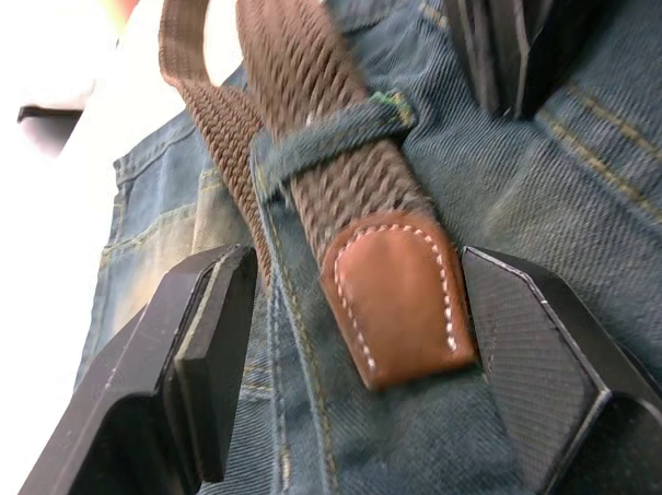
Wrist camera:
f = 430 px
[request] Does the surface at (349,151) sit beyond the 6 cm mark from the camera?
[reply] Yes.
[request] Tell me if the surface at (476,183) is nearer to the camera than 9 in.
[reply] Yes.
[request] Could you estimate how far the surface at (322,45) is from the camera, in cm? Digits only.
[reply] 13.8
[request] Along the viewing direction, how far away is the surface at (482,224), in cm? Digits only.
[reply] 9.6
